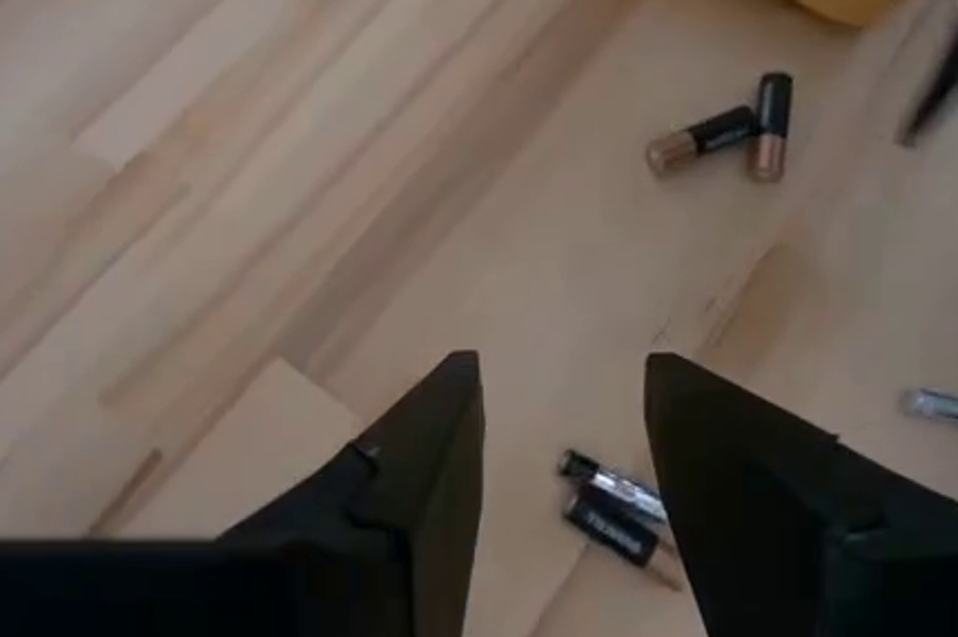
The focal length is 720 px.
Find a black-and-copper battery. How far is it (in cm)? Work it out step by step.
Pixel: (776, 85)
Edges: (766, 182), (778, 71)
Span in pixels = √((778 - 766)² + (182 - 71)²) = 112 px
True span ≈ 5.0 cm
Depth = focal length × true span / span in pixels = 720 × 5.0 / 112 = 32.1 cm
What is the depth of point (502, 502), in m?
0.26
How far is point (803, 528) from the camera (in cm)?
6.3
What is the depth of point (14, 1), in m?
0.30
